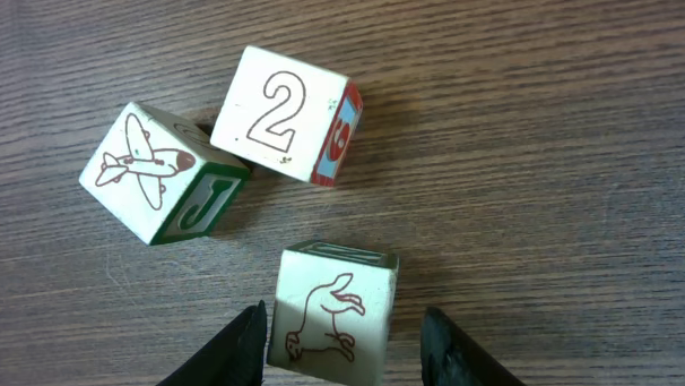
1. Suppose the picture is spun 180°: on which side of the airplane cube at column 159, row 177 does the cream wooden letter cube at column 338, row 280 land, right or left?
left
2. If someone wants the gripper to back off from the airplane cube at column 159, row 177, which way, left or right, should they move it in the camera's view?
right
